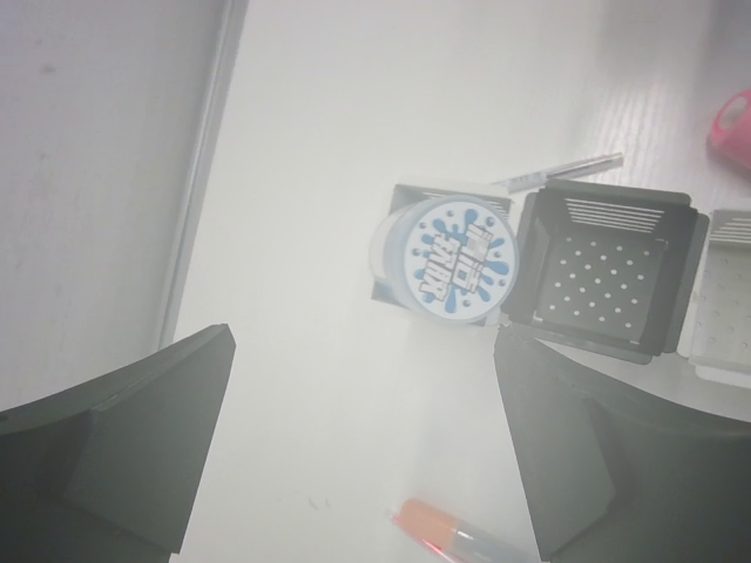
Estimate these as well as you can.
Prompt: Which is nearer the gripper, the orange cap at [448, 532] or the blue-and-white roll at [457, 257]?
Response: That's the blue-and-white roll.

